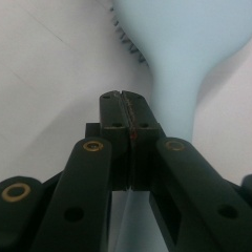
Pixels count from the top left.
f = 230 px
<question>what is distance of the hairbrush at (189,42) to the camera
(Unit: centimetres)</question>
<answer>About 8.9 centimetres</answer>
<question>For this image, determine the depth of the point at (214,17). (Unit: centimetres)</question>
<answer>About 8.7 centimetres</answer>
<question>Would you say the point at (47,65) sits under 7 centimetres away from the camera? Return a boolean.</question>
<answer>False</answer>
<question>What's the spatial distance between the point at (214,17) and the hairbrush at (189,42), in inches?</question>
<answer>About 0.5 inches</answer>
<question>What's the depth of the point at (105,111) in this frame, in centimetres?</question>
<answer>About 8.8 centimetres</answer>
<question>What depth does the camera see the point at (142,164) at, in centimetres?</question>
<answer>About 8.0 centimetres</answer>
